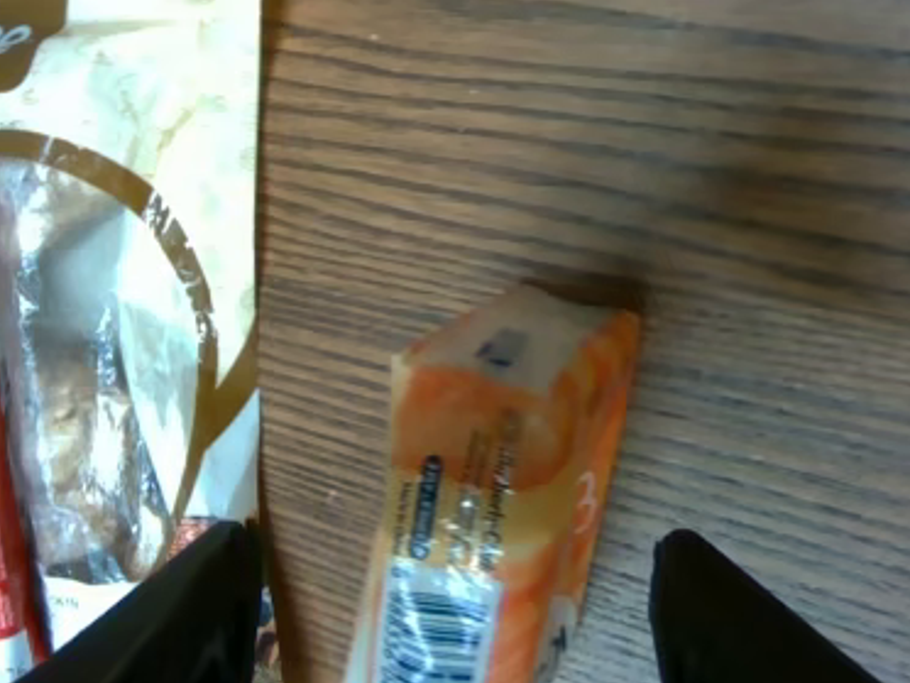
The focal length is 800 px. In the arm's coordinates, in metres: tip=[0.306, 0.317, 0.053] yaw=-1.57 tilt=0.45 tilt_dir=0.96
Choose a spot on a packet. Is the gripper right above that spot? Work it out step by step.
Packet: at (514, 380)
Going straight down, the gripper lands at: (478, 544)
Error right in the image ≈ 0.002 m
Error up in the image ≈ 0.020 m
Image right, in the arm's axes = (cos(yaw), sin(yaw)) = (cos(-1.57), sin(-1.57)) = (0.001, -1.000)
Image up, in the arm's axes = (-sin(yaw), cos(yaw)) = (1.000, 0.001)
Move = error right * image right + error up * image up = 0.002 * (0.001, -1.000) + 0.020 * (1.000, 0.001) = (0.020, -0.002) m
New position = tip + move = (0.306, 0.317) + (0.020, -0.002) = (0.326, 0.315) m
Distance to move = sqrt(0.020^2 + (-0.002)^2) = 0.02010 m
Lined up (within 0.02 m)? 0.02010 >= 0.02, so no
